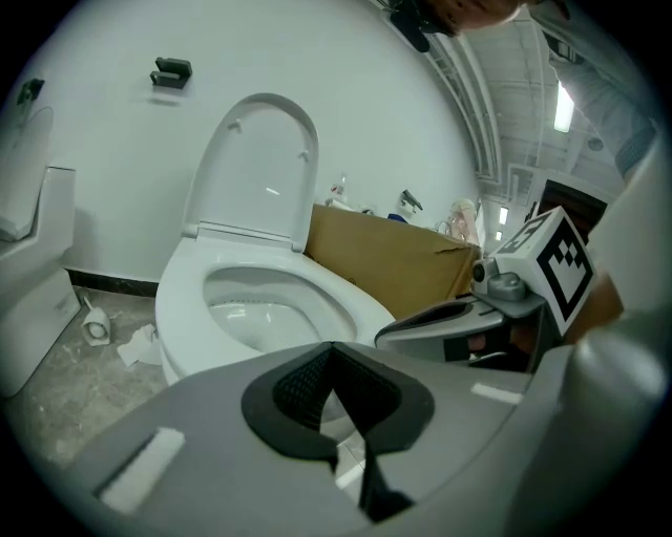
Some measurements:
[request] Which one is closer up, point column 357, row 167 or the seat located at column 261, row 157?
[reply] seat located at column 261, row 157
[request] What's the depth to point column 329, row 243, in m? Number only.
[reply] 0.506
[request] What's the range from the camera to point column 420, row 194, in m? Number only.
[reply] 1.348
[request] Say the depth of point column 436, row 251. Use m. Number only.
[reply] 0.257
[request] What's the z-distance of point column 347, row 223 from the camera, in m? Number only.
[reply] 0.456
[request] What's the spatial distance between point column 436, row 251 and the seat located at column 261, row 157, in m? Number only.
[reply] 0.557
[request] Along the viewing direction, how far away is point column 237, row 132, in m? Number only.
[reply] 0.353
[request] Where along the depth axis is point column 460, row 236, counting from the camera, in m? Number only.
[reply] 0.385
